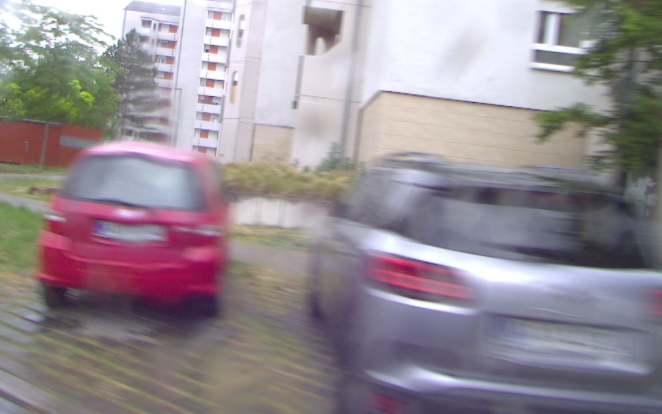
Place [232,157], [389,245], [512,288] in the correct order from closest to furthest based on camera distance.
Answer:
[512,288] → [389,245] → [232,157]

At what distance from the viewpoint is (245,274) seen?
7.73 m

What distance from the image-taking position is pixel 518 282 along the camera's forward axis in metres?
2.81

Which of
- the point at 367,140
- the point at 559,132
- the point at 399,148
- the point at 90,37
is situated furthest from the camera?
the point at 90,37

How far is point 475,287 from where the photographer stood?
2.84 metres

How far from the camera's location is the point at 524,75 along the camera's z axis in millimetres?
13178

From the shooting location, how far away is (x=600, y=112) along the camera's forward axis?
1295 centimetres

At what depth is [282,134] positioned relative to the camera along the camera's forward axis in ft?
86.9

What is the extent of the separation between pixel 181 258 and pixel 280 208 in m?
7.77

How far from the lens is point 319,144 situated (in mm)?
16817

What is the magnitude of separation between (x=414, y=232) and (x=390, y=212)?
466 millimetres

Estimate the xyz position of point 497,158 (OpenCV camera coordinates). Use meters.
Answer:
(3.61, -1.04, 13.27)

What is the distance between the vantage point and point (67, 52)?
23.0 meters

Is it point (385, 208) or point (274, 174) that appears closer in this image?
point (385, 208)

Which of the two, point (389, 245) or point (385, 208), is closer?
point (389, 245)

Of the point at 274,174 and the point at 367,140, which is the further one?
the point at 367,140

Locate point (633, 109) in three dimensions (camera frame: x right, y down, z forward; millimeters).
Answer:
(4999, -1583, 10302)

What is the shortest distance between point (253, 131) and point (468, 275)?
79.4 feet

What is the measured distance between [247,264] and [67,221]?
3.58 m

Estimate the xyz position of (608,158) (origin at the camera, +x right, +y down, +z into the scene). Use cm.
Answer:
(551, -96, 1235)

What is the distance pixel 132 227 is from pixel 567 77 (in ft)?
36.7

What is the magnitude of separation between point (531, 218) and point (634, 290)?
62cm

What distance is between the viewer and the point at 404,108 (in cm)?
1307
